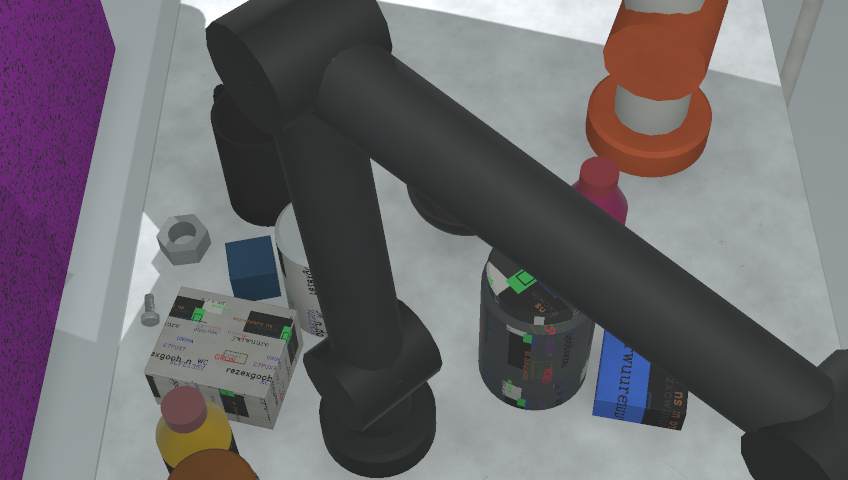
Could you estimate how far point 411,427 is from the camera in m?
0.917

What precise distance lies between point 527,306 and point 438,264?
0.204m

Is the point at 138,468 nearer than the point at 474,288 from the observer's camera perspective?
Yes

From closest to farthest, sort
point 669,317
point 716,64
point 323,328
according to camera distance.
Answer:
point 669,317 < point 323,328 < point 716,64

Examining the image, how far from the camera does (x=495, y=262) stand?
2.874 ft

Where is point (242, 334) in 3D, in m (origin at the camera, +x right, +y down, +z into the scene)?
(-0.142, 0.074, 0.946)

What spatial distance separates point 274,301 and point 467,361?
0.568 ft

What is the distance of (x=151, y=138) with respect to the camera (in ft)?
6.900

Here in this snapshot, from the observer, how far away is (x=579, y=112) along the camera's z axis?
114.6 centimetres

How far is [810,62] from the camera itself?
7.154ft

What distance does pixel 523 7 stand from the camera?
1.231 meters

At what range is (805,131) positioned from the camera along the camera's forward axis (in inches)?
82.10

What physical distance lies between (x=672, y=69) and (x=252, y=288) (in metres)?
0.391

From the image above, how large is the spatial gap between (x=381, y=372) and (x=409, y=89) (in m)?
0.267

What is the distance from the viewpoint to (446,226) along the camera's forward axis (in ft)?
3.359

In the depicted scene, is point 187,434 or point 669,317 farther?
point 187,434

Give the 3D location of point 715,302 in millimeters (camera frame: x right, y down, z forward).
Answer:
(155, 33, 646)

